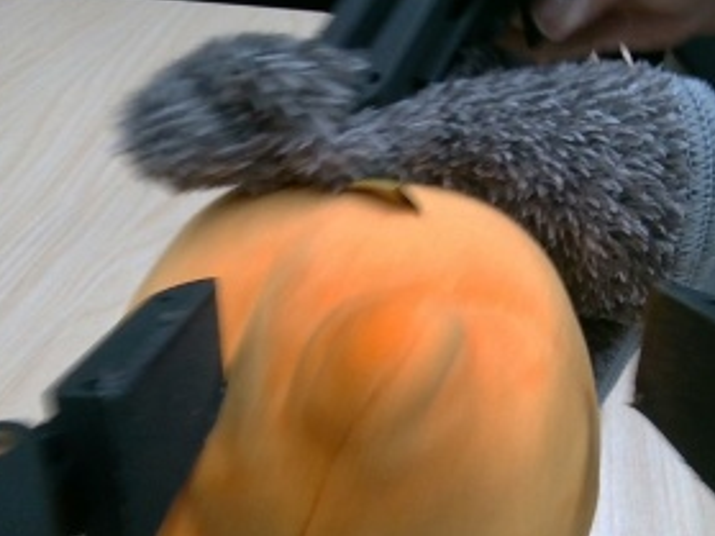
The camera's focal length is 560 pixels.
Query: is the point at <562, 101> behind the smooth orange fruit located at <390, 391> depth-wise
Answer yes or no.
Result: yes
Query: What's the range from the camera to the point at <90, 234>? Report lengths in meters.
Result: 0.267
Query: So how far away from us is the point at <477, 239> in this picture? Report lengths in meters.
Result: 0.104
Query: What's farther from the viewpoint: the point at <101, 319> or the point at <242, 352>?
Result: point at <101, 319>
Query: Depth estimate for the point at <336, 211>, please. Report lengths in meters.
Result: 0.110
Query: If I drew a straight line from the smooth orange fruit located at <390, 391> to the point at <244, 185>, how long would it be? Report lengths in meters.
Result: 0.058
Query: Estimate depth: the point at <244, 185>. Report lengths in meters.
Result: 0.120
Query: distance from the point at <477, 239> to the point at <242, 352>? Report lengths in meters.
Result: 0.047
